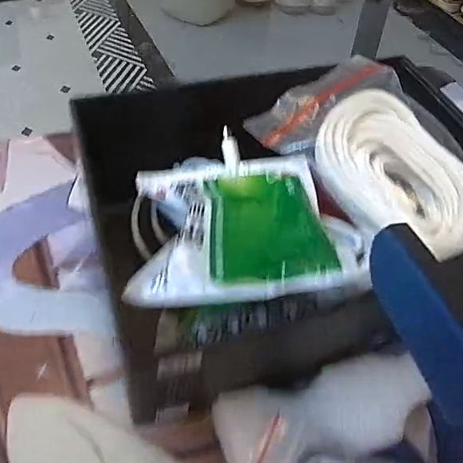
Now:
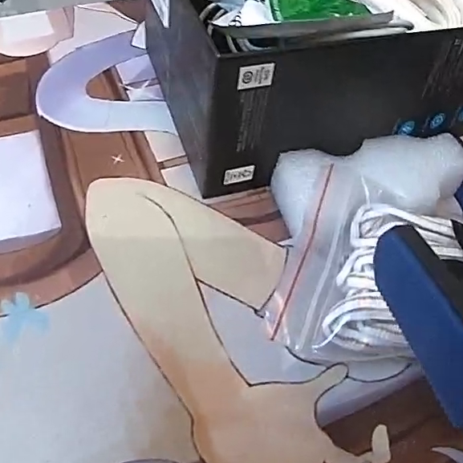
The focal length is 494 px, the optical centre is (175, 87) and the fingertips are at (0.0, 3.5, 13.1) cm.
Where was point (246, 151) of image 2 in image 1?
[179, 399]
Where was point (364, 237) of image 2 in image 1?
out of view
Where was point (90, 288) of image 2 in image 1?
out of view
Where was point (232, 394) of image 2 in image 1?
out of view
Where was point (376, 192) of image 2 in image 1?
[325, 442]
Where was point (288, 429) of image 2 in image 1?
out of view
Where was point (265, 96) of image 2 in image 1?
[194, 367]
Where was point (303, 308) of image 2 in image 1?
out of view
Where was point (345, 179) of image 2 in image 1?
[290, 432]
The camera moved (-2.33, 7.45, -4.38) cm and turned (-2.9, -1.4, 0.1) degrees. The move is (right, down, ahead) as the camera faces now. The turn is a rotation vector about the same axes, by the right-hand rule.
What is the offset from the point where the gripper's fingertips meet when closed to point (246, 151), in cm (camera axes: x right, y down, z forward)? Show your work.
In image 1: (179, 399)
Lens distortion: too large to triangulate
Depth by eye ≈ 19.3 cm
Right of the camera = (x − centre x) × depth / focal length = (246 − 175) × 19.3 / 494 = 2.8 cm
Down from the camera = (y − centre y) × depth / focal length = (151 − 87) × 19.3 / 494 = 2.5 cm
From the fingertips = (right, down, depth) − fingertips = (2.8, 2.5, 19.3) − (0.0, 3.5, 13.1) = (2.8, -1.0, 6.2) cm
Would closing now pinch that exact spot? no
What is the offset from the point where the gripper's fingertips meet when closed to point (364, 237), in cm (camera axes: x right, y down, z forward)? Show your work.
In image 1: out of view, so can't triangulate
Depth by eye ≈ 15.8 cm
Right of the camera ≈ 6.6 cm
Down from the camera ≈ 5.2 cm
From the fingertips = (right, down, depth) − fingertips = (6.6, 5.2, 15.8) − (0.0, 3.5, 13.1) = (6.6, 1.7, 2.7) cm
Would closing now pinch that exact spot? no
